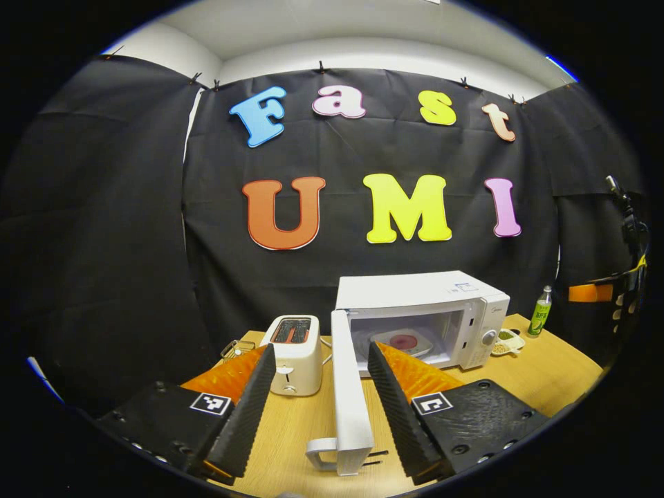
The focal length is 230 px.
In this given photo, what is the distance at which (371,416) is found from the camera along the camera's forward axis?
31.5 centimetres

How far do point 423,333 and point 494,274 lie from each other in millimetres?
491

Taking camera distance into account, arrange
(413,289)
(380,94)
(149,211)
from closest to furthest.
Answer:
(413,289)
(149,211)
(380,94)

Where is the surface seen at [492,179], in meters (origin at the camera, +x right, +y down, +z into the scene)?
(0.679, -0.337, 0.713)

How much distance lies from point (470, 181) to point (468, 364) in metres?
0.76

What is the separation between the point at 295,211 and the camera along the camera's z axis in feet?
2.46

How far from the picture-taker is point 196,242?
727 mm

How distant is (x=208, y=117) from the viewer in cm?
69.4

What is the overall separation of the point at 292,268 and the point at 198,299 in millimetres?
426

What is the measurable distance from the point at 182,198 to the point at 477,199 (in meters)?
1.17

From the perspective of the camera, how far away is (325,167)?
0.75 m

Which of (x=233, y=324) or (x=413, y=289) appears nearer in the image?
(x=413, y=289)

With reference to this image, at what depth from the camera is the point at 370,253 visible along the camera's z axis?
2.513 ft

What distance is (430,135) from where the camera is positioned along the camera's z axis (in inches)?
28.82

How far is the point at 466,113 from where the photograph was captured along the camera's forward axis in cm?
70.1

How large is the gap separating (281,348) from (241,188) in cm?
63.4

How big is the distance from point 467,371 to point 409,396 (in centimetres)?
52.9

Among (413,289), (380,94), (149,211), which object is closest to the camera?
(413,289)

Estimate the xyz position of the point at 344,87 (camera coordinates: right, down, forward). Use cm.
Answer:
(5.6, -79.0, 70.8)

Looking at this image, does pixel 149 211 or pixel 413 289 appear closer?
pixel 413 289

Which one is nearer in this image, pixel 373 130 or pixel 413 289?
pixel 413 289

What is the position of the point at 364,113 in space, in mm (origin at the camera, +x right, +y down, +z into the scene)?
(132, -620, 726)

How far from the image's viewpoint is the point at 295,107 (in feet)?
2.37
